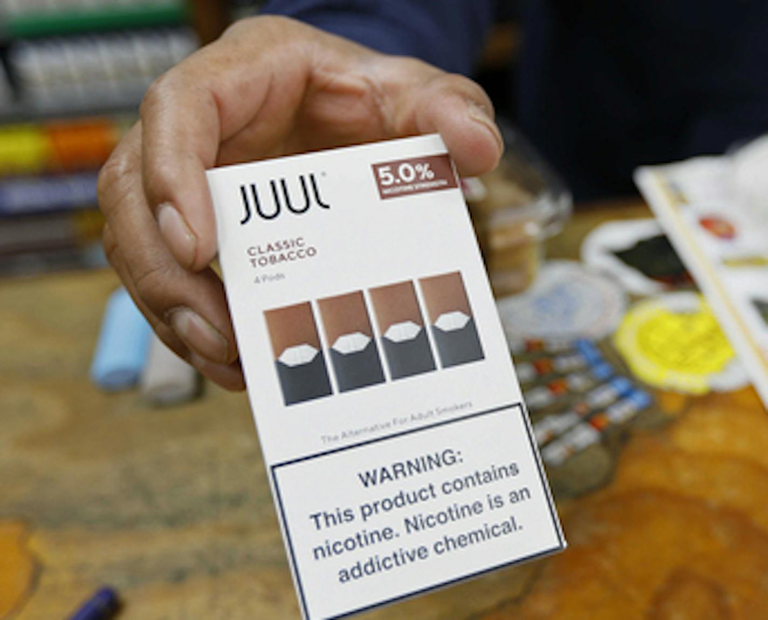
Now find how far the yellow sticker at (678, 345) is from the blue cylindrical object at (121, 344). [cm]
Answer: 25.4
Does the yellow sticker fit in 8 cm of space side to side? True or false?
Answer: True
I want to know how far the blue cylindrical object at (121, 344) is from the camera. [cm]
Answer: 46.6
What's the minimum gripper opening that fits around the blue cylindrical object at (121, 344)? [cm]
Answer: 2.3
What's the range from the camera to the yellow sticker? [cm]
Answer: 46.2
